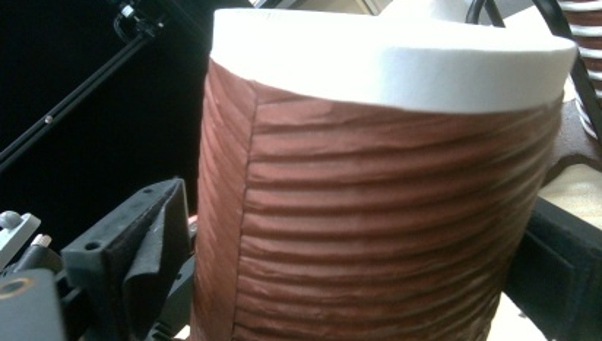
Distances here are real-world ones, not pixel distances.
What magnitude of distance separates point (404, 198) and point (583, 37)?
169mm

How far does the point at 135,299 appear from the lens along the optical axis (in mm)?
63

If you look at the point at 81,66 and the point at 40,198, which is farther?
the point at 81,66

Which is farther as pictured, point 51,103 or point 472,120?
point 51,103

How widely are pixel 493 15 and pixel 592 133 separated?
0.10 metres

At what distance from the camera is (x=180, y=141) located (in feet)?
4.23

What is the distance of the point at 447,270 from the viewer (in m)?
0.06

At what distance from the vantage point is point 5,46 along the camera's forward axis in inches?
37.84

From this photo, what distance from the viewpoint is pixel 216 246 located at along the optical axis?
0.204ft

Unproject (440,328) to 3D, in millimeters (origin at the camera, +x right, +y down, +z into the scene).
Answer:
(29, 32, 65)

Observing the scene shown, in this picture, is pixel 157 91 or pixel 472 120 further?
pixel 157 91

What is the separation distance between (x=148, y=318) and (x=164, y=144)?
1298 millimetres

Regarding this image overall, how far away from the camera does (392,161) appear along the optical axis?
0.05 metres

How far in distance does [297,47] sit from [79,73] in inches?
52.51

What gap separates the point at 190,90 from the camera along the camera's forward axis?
1.33 metres

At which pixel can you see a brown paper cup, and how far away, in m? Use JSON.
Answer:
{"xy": [368, 214], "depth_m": 0.052}

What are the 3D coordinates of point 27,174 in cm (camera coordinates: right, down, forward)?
(-85.1, 1.3, 97.0)

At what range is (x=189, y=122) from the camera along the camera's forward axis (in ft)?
4.33
